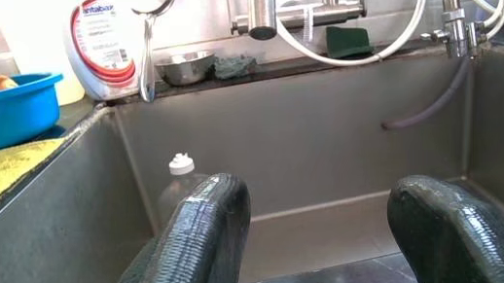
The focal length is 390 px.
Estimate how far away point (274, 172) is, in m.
0.587
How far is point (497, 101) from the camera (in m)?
0.524
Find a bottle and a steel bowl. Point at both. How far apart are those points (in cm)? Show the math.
Bottle: at (95, 38), depth: about 47.9 cm
Steel bowl: at (184, 68), depth: about 51.7 cm
Difference across the image: about 10.2 cm
Depth difference = 51.7 - 47.9 = 3.8 cm
Total distance = sqrt(difference across the image^2 + depth difference^2) = sqrt(10.2^2 + 3.8^2) = 10.9 cm
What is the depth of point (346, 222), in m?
0.587
